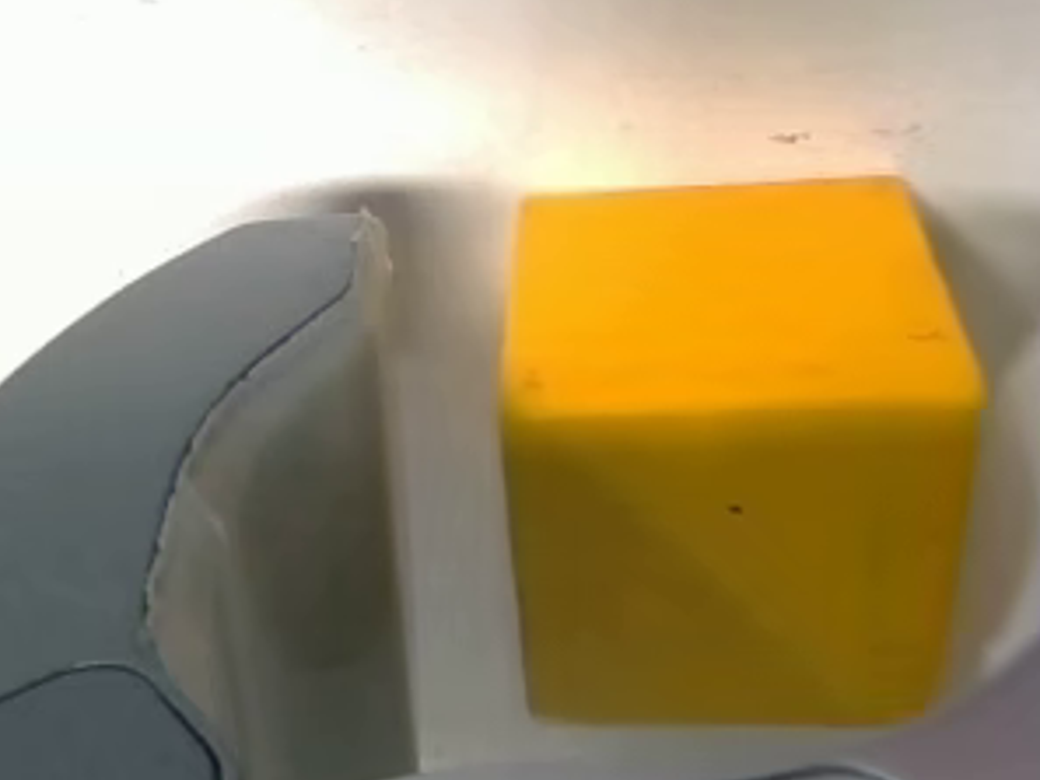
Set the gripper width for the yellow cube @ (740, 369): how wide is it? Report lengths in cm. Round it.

~4 centimeters

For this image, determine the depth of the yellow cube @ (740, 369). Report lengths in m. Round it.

~0.11 meters

